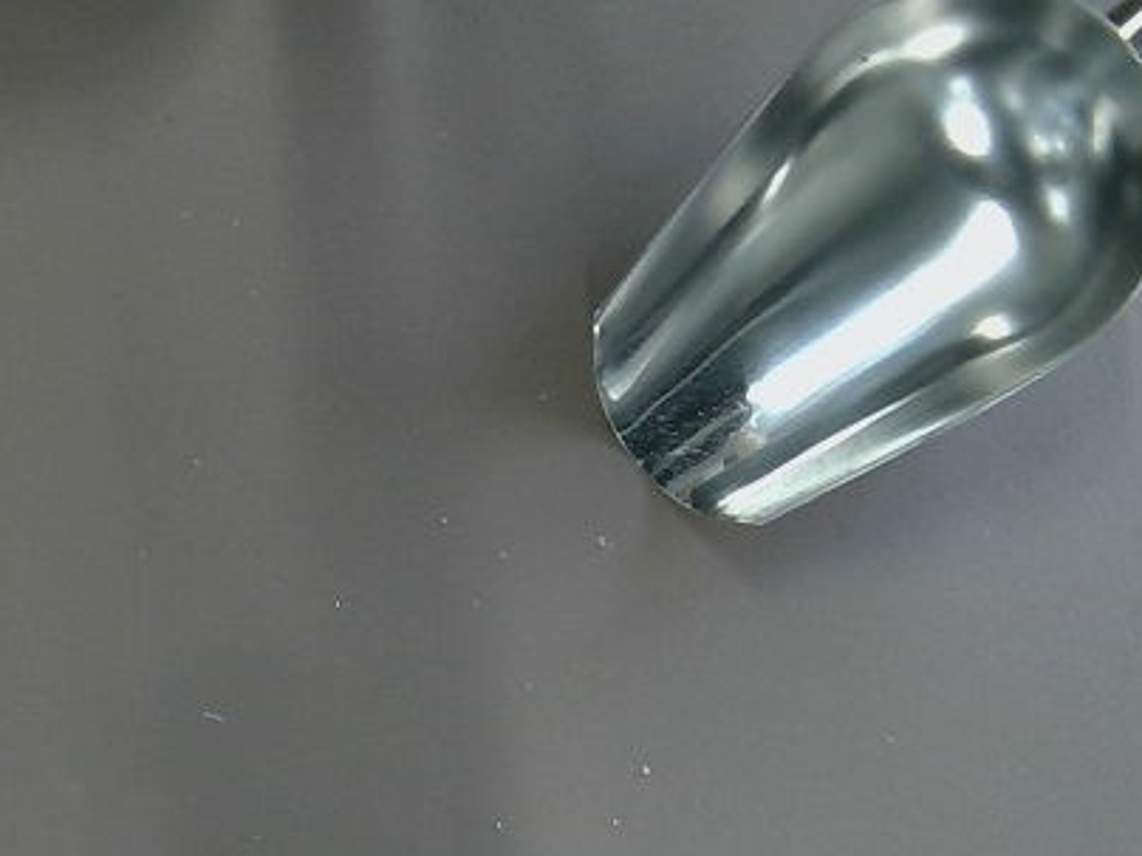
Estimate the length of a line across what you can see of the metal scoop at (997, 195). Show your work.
Real size ≈ 9.4 cm
Edge pixels: (837, 35), (1115, 312)
Size in the image = √((1115 - 837)² + (312 - 35)²) = 392 px
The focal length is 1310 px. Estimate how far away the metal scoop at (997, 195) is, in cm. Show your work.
Depth = focal length × real size / size in the image = 1310 × 9.4 / 392 = 31.4 cm
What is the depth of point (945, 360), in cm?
32.2
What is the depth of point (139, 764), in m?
0.36
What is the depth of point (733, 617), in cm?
35.1
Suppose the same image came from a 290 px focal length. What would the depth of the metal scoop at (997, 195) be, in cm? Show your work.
Depth = focal length × real size / size in the image = 290 × 9.4 / 392 = 7.0 cm
